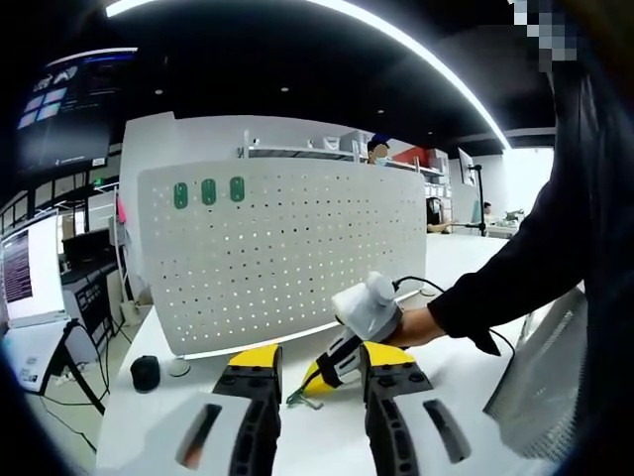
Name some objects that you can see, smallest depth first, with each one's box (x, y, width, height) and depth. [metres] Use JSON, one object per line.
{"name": "green oval pegboard piece", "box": [173, 182, 15, 27], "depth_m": 0.296}
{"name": "green oval pegboard piece", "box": [201, 178, 16, 27], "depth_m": 0.316}
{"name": "green oval pegboard piece", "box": [230, 177, 15, 25], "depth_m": 0.339}
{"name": "white pegboard", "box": [139, 159, 287, 196], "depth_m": 0.355}
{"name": "white monitor", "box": [458, 148, 18, 38], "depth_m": 1.665}
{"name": "white metal shelf", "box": [248, 146, 106, 16], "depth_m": 2.156}

